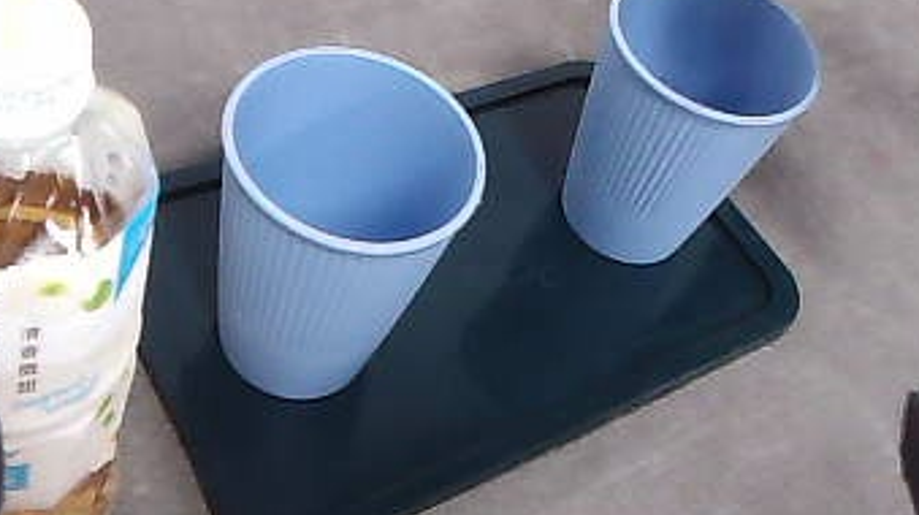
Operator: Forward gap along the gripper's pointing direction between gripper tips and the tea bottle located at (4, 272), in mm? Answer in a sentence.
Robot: Counting only the direction the gripper points, the tea bottle located at (4, 272) is ahead of the jaw tips by 127 mm.
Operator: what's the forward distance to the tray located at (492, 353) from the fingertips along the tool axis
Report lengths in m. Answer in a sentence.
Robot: The axial distance from the jaws to the tray located at (492, 353) is 0.317 m.
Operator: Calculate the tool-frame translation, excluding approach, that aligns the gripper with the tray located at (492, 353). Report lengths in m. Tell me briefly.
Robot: Move 0.013 m right and 0.177 m down.
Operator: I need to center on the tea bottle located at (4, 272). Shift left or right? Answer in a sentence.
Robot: Relative to the end effector, the tea bottle located at (4, 272) falls on the left.
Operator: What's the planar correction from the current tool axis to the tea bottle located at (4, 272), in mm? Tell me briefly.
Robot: Move the gripper 96 mm left and 46 mm down.
